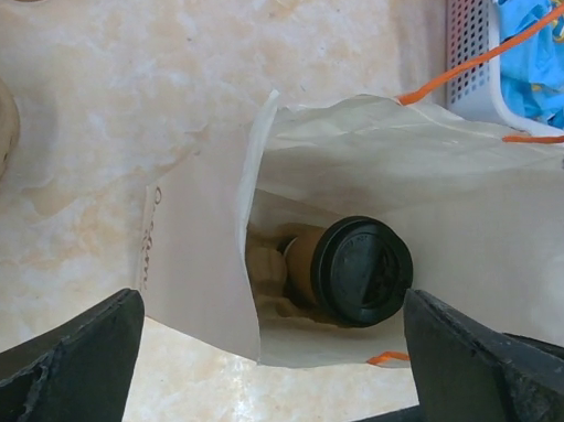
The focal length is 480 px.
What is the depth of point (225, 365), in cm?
45.4
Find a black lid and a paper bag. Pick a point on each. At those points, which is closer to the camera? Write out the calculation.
Black lid: at (362, 263), depth ~ 37.5 cm
Paper bag: at (486, 208), depth ~ 33.4 cm
Compare the depths: 33.4 < 37.5
Answer: paper bag
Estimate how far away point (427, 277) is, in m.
0.390
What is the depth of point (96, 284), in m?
0.408
